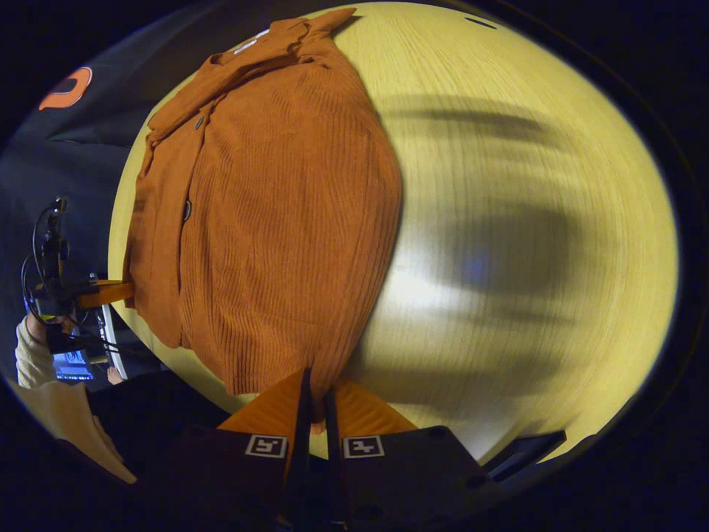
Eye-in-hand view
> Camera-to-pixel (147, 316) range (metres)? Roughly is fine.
0.22 m
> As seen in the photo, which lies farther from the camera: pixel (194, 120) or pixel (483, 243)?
Pixel (194, 120)
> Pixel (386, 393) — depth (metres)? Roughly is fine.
0.13 m
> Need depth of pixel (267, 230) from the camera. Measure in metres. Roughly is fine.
0.14 m
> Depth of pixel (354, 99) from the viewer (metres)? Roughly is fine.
0.12 m
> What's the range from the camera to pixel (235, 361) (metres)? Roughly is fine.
0.14 m
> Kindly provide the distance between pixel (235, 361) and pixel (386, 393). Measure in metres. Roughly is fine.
0.11 m
